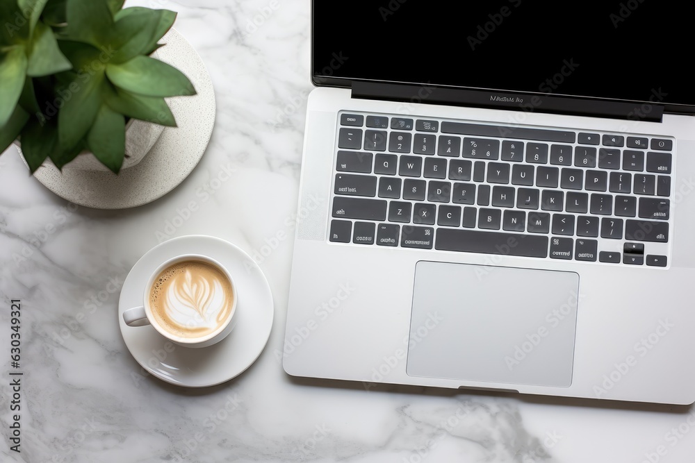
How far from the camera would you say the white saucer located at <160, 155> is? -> Approximately 68.2 cm.
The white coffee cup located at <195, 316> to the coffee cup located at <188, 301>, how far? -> Approximately 1.4 cm.
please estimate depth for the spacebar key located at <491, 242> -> Approximately 66.9 cm.
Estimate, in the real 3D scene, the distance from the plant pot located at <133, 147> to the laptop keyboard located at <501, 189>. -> Approximately 29.4 cm.
